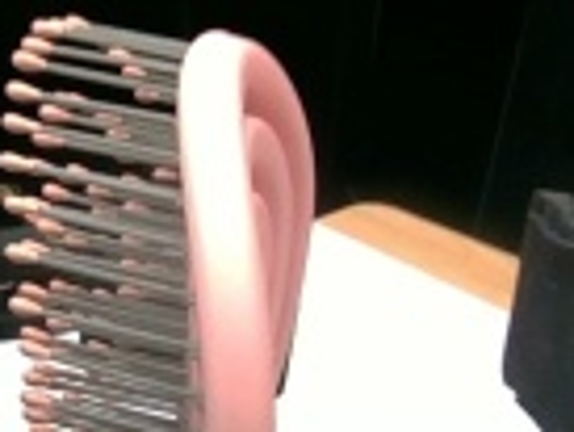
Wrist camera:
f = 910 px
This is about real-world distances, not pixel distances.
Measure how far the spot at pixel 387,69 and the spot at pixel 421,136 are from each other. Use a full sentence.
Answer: A straight line from the spot at pixel 387,69 to the spot at pixel 421,136 would be 0.4 ft long.
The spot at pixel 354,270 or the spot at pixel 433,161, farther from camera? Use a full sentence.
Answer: Comparing how far the spot at pixel 354,270 and the spot at pixel 433,161 are from the camera, the farther is the spot at pixel 433,161.
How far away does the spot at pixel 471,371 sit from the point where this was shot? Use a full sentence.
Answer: In this image, the depth of the spot at pixel 471,371 is roughly 1.6 ft.
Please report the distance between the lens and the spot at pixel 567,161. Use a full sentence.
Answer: In this image, the depth of the spot at pixel 567,161 is roughly 5.2 ft.
